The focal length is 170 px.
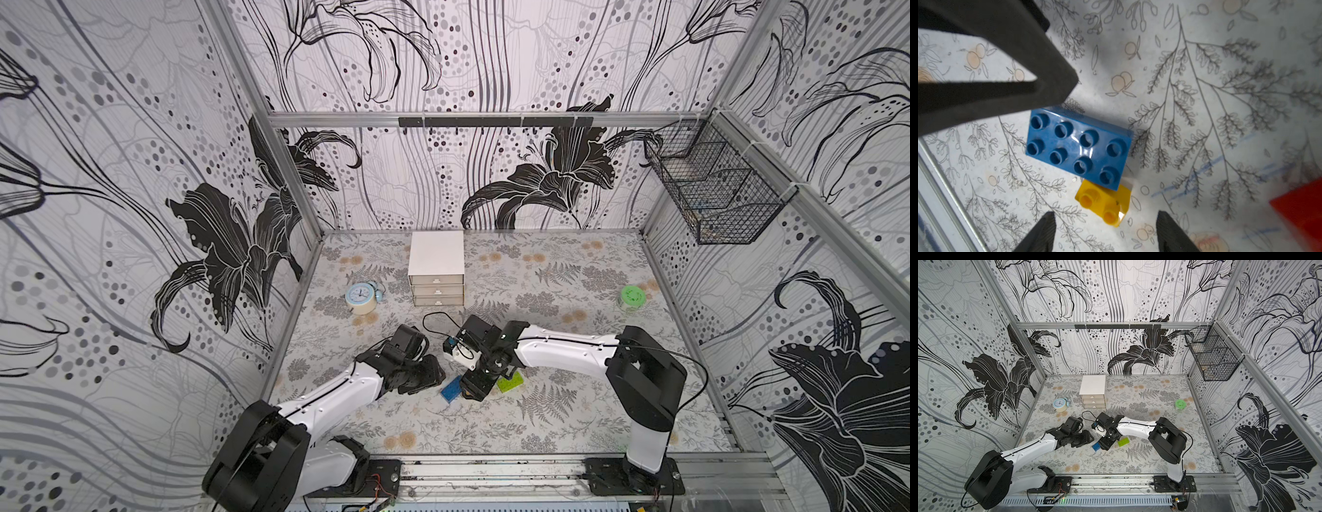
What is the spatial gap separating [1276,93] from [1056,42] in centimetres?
13.1

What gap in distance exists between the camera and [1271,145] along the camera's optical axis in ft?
0.33

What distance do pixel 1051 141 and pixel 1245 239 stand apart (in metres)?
0.13

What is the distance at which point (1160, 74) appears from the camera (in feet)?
0.33

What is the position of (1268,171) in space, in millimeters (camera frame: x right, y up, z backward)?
(84, -24, -102)

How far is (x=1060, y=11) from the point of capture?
0.339ft

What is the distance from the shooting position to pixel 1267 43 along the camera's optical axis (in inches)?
3.62

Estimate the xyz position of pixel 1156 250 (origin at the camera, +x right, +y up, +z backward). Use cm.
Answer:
(2.6, -8.4, -12.1)

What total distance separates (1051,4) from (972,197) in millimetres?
168

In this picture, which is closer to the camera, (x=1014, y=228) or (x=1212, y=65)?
(x=1212, y=65)

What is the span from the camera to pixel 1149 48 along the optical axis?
100 mm

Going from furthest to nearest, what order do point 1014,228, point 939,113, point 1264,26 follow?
point 1014,228 > point 1264,26 > point 939,113

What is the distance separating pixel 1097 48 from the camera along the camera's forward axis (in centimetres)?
10.4

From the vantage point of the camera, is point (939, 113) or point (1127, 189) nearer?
point (939, 113)

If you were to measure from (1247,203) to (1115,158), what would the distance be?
0.273ft

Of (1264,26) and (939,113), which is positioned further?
(1264,26)

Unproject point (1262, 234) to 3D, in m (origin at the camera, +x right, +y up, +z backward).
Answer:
(0.086, -0.062, -0.108)

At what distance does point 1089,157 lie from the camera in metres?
0.10

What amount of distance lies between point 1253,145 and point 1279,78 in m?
0.04

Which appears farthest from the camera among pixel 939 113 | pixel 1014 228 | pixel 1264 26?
pixel 1014 228

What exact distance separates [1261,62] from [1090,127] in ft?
0.32

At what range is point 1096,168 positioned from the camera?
0.318 feet

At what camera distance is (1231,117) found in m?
0.10
